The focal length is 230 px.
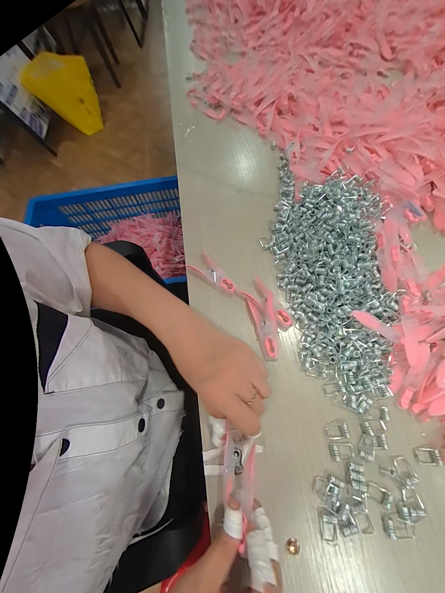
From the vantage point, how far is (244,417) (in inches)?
7.89

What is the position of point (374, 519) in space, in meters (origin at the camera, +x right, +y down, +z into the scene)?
(0.143, 0.211, 0.214)

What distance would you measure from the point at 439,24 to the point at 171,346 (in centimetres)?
92.2

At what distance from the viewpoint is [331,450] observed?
0.236 meters

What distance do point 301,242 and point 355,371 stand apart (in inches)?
7.15

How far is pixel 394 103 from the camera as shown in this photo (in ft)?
1.360

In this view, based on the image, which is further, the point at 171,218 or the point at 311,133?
the point at 171,218

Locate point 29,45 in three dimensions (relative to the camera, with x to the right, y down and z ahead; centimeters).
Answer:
(-91.2, -118.2, 107.0)

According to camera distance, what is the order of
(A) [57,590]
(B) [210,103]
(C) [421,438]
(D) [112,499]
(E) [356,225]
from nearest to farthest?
1. (A) [57,590]
2. (D) [112,499]
3. (C) [421,438]
4. (E) [356,225]
5. (B) [210,103]

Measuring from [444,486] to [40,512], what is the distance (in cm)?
36.4

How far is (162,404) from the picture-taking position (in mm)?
354

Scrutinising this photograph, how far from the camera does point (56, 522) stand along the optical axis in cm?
18.2

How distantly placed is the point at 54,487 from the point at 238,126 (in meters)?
0.620

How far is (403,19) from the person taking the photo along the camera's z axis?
1.834 feet

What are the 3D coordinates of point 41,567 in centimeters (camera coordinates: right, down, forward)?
(-13.3, 19.8, 16.6)

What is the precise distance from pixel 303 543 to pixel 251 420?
0.127 meters

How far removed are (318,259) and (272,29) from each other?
741mm

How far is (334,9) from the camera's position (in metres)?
0.589

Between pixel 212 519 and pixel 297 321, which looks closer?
pixel 212 519

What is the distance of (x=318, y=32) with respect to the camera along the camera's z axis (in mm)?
570

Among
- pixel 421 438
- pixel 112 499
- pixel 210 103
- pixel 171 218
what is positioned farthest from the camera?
pixel 171 218

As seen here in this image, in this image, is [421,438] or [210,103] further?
[210,103]

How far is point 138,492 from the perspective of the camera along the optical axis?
0.290 m
